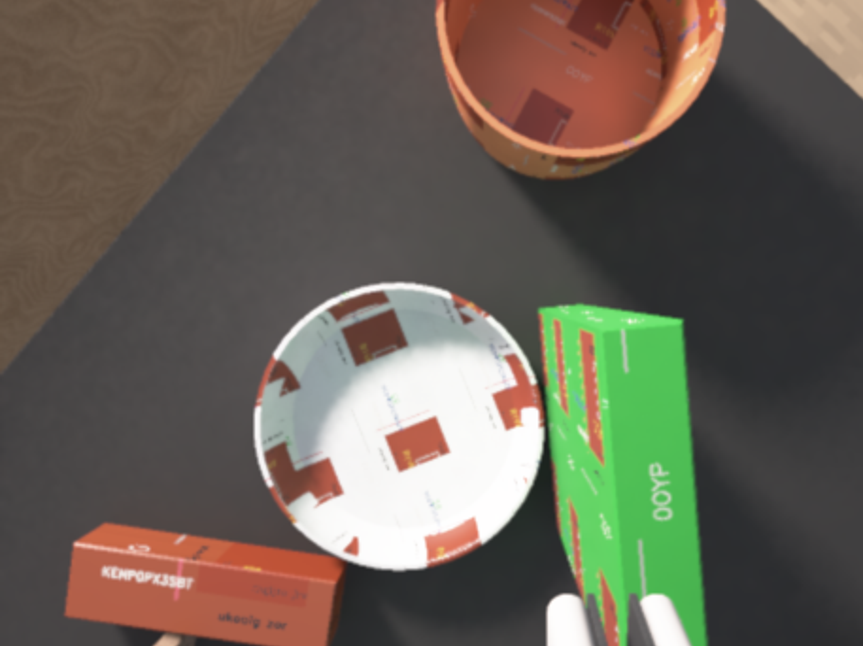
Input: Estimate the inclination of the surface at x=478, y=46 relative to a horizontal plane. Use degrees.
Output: 0
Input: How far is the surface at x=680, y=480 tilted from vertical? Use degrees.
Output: 90
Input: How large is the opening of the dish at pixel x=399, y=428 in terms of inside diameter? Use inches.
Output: 5
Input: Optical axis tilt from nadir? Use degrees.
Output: 5
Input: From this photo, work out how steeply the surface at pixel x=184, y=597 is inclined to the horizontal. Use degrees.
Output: 0
